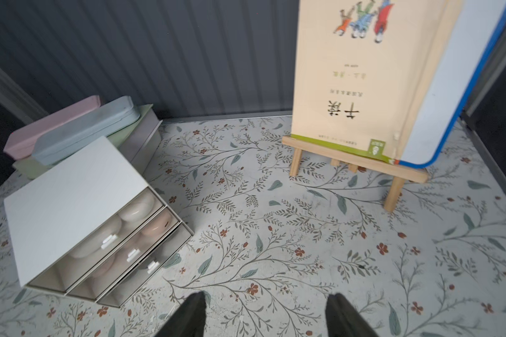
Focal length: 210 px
the pulled-out bottom drawer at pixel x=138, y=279 L/R of the fingertips = Left
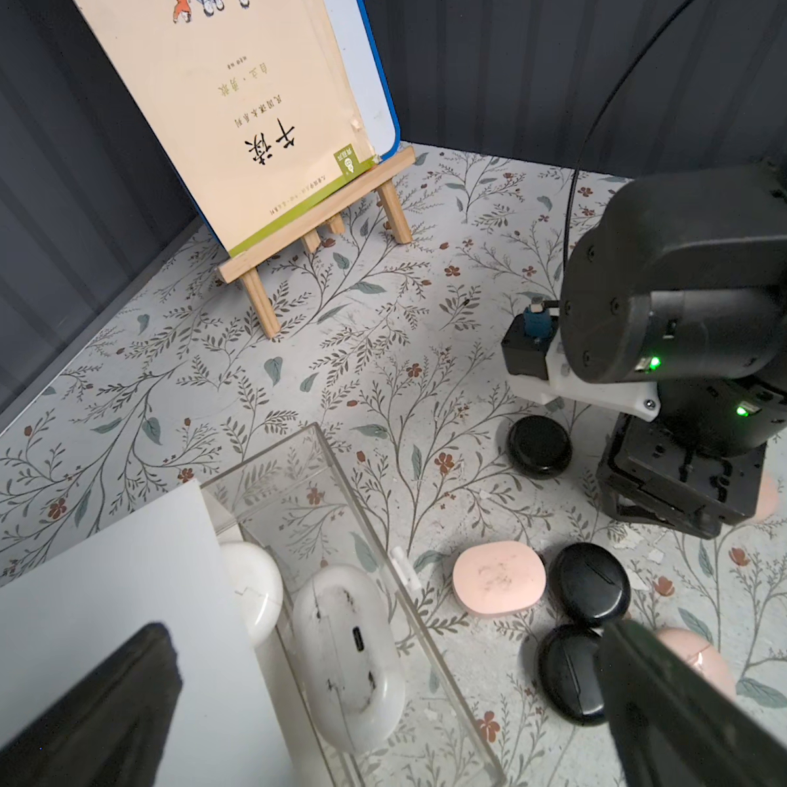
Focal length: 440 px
the pink case at pixel x=500, y=572 L/R of the fingertips = Right
